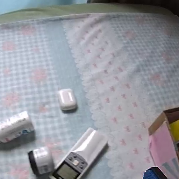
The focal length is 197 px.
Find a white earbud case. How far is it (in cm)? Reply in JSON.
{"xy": [67, 99], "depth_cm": 49.9}
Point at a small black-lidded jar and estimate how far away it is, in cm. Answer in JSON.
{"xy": [41, 160], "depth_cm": 39.2}
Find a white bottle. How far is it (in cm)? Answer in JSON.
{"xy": [12, 127], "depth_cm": 43.1}
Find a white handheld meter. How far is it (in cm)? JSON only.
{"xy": [80, 159], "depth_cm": 42.8}
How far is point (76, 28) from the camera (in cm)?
64.7
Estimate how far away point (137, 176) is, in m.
0.423
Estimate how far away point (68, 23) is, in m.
0.656
